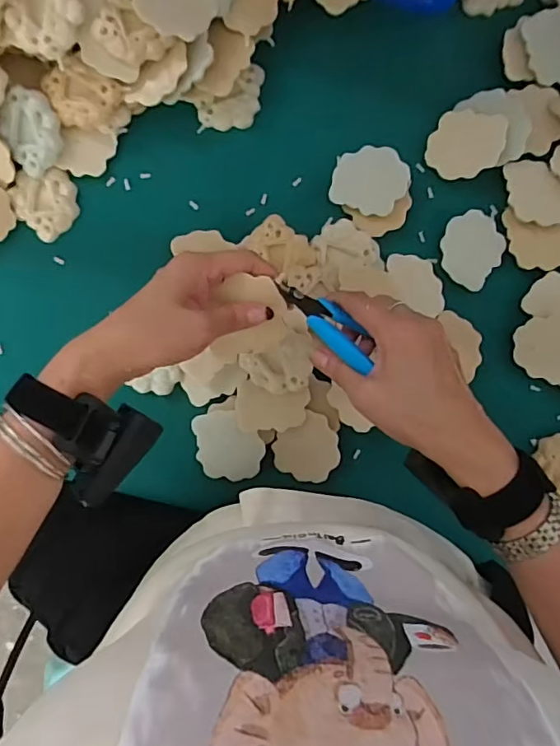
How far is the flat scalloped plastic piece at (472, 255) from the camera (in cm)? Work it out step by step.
Edge pixels: (472, 209), (472, 292)
Real span: about 7.4 cm
Apparent span = 292 - 209 = 83 px
Focal length: about 520 px
Distance = focal length * real span / apparent span = 520 * 7.4 / 83 = 46.4 cm
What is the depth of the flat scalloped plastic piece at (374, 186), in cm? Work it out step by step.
Edge pixels: (331, 181), (411, 181)
Real span: about 7.0 cm
Apparent span = 411 - 331 = 80 px
Distance = focal length * real span / apparent span = 520 * 7.0 / 80 = 45.5 cm
